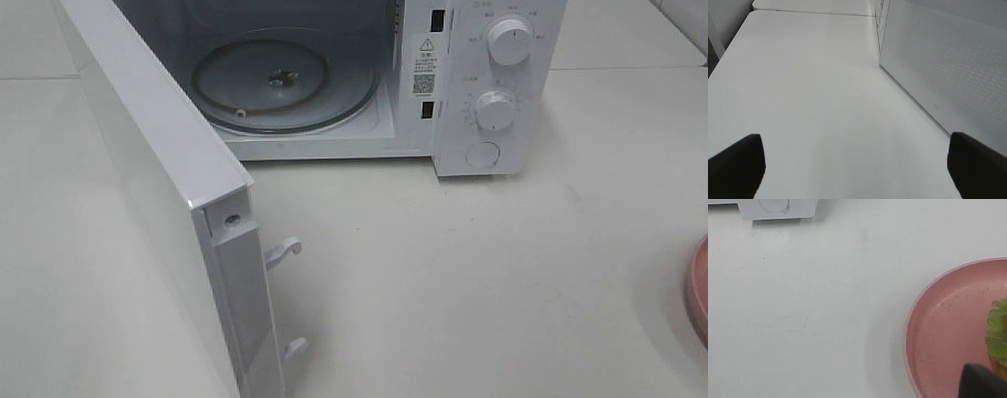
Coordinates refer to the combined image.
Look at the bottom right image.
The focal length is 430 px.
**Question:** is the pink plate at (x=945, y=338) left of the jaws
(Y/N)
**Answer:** N

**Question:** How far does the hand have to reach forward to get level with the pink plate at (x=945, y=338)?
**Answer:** The pink plate at (x=945, y=338) is 246 mm ahead.

